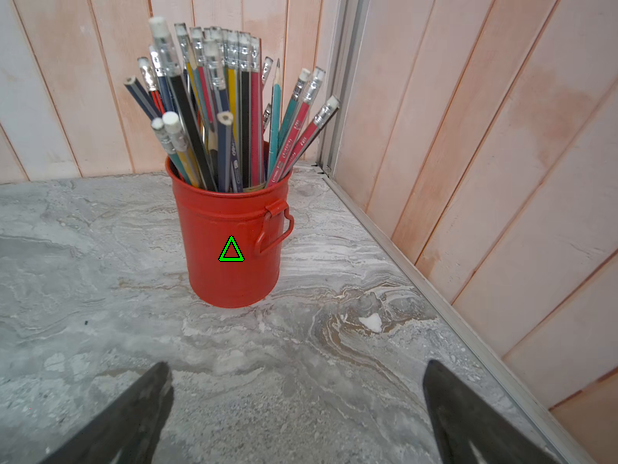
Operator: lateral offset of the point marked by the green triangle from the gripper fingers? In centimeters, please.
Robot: left by 4.6
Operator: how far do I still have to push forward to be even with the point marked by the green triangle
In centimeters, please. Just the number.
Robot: 10.5
